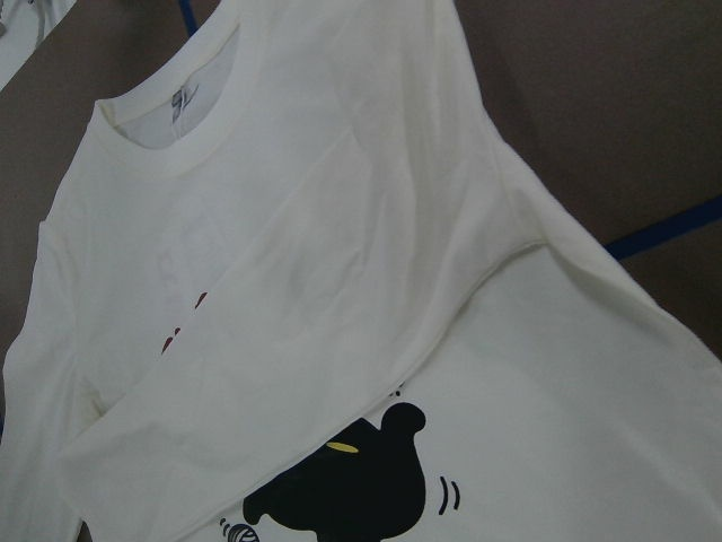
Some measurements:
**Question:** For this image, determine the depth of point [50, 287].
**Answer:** 49.6 centimetres, roughly.

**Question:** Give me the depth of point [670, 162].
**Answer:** It's about 24.7 centimetres away.

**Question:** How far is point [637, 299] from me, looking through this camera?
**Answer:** Depth: 24.9 centimetres.

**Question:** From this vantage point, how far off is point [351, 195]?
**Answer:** Somewhere near 33.4 centimetres.

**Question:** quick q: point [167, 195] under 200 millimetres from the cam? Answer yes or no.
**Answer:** No

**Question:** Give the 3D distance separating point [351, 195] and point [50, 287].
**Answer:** Somewhere around 33.8 centimetres.

